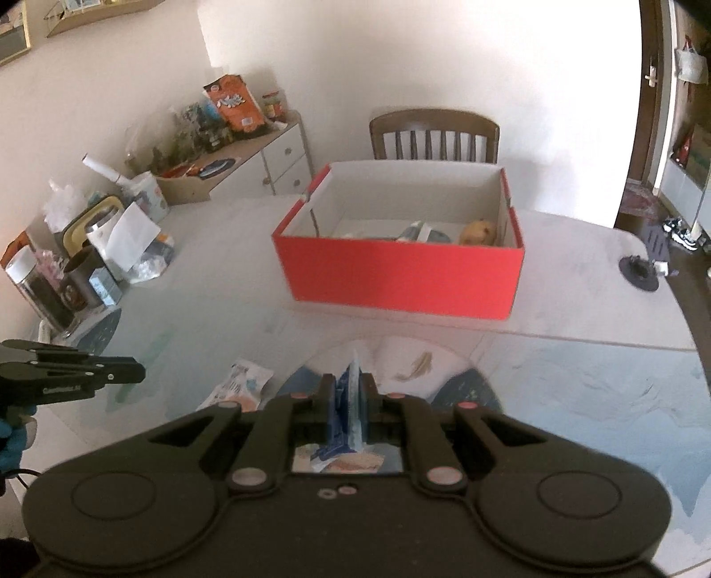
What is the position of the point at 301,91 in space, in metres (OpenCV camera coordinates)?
(-0.178, -0.808, 1.064)

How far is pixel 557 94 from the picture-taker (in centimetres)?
77.4

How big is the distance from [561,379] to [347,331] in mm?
257

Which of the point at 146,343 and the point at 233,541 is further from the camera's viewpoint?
the point at 146,343

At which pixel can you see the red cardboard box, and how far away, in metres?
(400,277), 0.362 metres

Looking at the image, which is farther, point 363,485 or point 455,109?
point 455,109

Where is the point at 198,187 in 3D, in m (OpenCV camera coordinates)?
(-0.382, -0.298, 0.752)

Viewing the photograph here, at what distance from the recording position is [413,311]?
1.322ft

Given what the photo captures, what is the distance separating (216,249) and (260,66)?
3.034ft

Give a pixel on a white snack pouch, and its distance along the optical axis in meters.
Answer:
(242,387), 0.359 meters

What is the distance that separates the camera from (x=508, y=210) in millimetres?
363

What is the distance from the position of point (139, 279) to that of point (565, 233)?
0.78 metres

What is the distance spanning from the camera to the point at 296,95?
1.08 metres

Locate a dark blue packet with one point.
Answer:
(342,402)

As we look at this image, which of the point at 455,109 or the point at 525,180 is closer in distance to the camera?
the point at 455,109

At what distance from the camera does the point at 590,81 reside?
0.68m

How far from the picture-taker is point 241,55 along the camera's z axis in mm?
983

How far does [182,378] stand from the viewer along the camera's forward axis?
384 mm

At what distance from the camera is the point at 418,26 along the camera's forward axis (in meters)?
0.77

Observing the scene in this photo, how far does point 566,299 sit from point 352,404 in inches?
15.24
